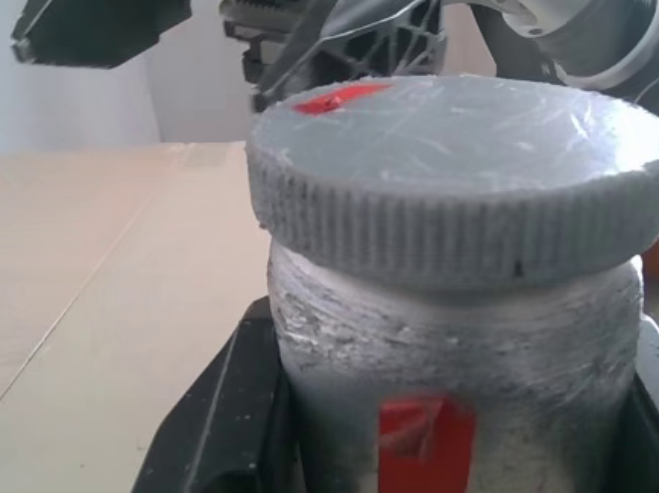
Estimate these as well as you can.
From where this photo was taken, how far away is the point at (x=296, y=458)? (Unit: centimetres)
Maybe 7.4 cm.
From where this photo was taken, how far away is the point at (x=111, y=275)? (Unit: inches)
It's 17.8 in away.
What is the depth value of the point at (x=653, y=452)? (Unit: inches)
Around 2.4 in.
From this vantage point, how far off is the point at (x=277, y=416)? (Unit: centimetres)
6.6 cm or so.
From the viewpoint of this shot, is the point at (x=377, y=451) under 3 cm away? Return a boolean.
False
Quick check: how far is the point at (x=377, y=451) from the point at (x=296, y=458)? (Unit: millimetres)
It's about 14 mm.
